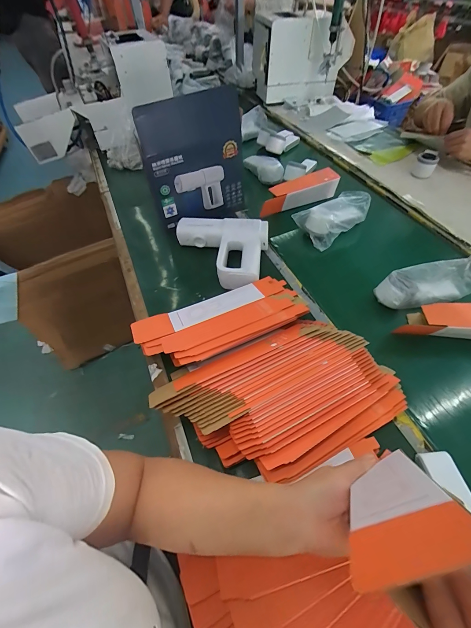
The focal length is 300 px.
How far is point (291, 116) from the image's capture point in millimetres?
1261

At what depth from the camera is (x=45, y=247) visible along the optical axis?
117.6 centimetres

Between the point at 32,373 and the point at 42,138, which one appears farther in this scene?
the point at 32,373

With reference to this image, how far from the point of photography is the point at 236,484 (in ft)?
1.024

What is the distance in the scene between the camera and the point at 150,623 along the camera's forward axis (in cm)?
21.7

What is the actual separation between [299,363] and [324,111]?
117.5 centimetres

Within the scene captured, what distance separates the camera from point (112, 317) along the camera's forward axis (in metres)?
1.207

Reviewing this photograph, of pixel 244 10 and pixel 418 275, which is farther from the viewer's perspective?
pixel 244 10

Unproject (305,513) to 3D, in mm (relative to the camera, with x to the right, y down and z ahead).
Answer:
(66, 189, 281)

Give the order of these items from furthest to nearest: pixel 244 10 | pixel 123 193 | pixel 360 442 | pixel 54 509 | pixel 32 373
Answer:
1. pixel 32 373
2. pixel 244 10
3. pixel 123 193
4. pixel 360 442
5. pixel 54 509

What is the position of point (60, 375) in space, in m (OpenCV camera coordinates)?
(-0.873, 0.305, 1.475)

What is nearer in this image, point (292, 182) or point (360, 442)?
point (360, 442)

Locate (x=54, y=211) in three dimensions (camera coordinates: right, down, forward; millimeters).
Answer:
(-721, -409, 1184)

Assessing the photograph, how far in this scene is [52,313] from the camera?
107.8 cm

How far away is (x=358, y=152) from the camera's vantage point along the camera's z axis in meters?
1.033

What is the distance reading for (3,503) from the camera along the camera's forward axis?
0.184 metres

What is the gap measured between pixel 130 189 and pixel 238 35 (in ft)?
3.047

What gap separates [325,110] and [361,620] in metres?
1.439

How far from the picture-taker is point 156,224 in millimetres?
942

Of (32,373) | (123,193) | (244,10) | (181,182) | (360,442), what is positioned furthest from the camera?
(32,373)

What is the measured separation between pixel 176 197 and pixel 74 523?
25.47 inches

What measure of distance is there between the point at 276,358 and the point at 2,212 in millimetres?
1260

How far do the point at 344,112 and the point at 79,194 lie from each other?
111.0 cm
